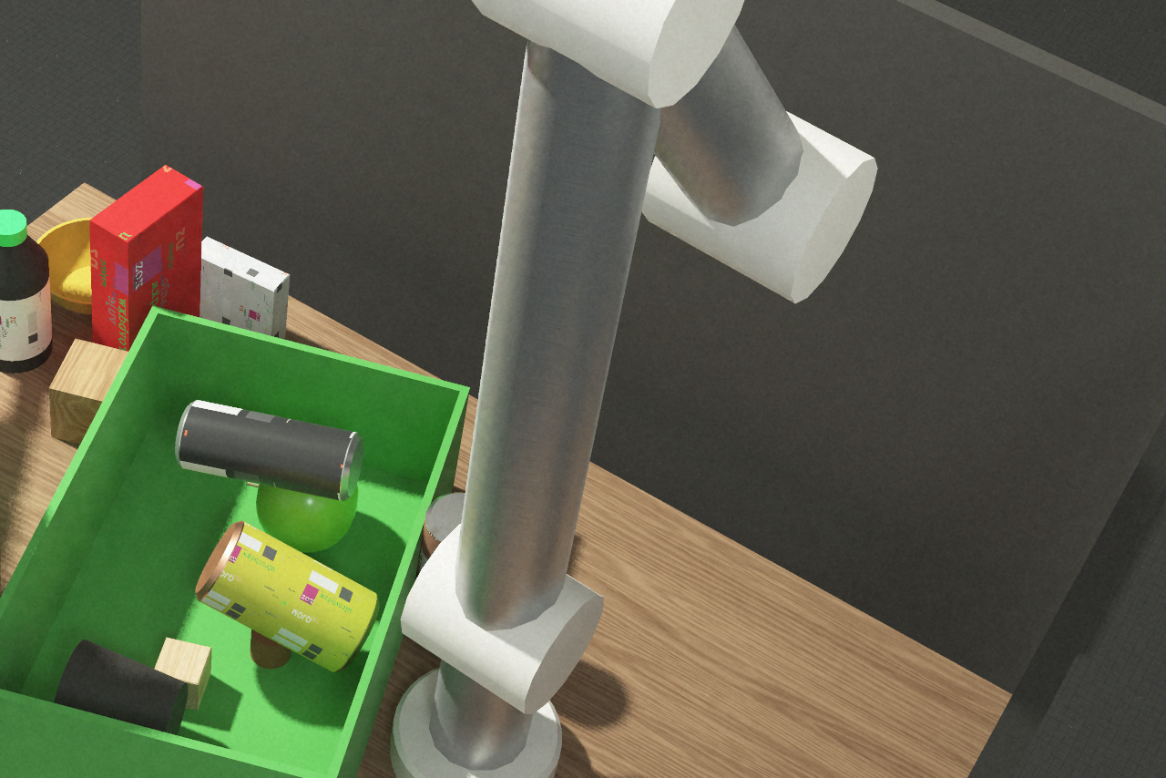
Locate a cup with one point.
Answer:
[121,689]

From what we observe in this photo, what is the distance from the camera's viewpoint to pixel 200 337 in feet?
5.27

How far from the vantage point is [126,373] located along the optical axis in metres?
1.55

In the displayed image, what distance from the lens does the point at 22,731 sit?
136.1cm

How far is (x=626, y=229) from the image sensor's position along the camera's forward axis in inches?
42.16

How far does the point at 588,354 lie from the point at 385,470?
22.52 inches

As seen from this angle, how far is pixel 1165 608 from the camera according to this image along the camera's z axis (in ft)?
9.68

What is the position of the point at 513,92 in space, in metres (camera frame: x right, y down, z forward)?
(-0.057, -0.242, 1.653)

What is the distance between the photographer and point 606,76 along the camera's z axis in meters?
0.96

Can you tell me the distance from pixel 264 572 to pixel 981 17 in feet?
9.15

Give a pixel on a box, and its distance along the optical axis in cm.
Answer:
[146,256], 159.8 cm

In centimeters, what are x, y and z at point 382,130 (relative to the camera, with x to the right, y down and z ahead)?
(-17.5, -22.4, 175.9)

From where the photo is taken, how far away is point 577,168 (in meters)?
1.02

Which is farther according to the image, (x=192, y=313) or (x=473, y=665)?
(x=192, y=313)

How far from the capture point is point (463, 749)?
1.44 metres

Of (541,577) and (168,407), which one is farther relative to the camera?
(168,407)

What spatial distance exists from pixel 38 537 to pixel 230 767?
229 millimetres

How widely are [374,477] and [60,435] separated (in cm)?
25.7

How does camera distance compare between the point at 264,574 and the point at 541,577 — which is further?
the point at 264,574
